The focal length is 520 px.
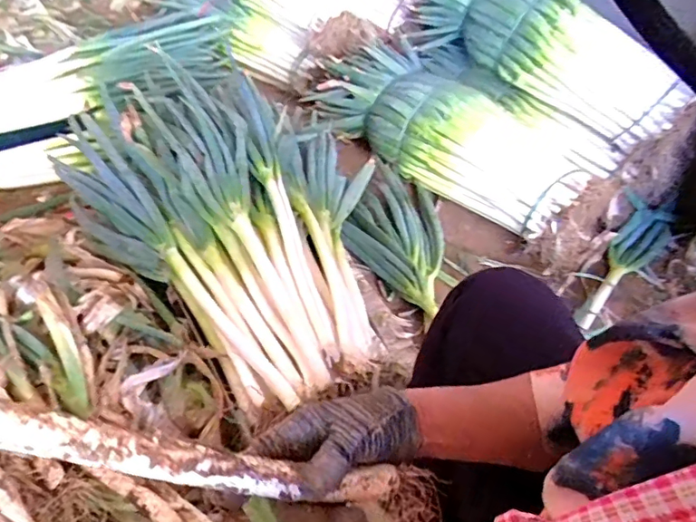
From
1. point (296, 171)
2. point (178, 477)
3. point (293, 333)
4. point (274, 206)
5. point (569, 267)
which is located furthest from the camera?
point (569, 267)

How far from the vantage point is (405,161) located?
4.606ft

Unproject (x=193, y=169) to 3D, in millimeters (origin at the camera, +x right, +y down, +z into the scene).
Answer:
(-278, -164, 940)

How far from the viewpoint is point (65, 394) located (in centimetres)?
76.0

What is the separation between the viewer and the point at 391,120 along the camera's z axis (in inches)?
54.95

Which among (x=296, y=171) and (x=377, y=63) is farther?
(x=377, y=63)

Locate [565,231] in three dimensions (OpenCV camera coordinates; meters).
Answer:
(0.487, -0.066, 1.166)

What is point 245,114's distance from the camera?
1.062m

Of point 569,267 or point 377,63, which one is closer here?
point 569,267

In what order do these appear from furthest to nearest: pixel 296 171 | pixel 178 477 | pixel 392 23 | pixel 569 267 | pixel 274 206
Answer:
pixel 392 23 → pixel 569 267 → pixel 296 171 → pixel 274 206 → pixel 178 477

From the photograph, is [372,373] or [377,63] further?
[377,63]

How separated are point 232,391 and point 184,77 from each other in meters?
0.682

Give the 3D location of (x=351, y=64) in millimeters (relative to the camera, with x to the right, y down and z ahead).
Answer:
(9, -566, 1504)

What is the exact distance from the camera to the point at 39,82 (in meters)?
1.440

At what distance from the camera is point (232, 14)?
6.401ft

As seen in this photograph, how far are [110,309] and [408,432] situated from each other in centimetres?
61.4

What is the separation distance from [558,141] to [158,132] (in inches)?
36.43

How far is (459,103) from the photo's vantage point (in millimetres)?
1331

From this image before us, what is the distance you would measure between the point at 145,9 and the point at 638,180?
80.37 inches

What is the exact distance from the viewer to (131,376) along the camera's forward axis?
0.771 m

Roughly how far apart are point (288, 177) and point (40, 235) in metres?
0.591

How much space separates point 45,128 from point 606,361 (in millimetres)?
1390

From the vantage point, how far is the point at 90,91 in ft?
4.491
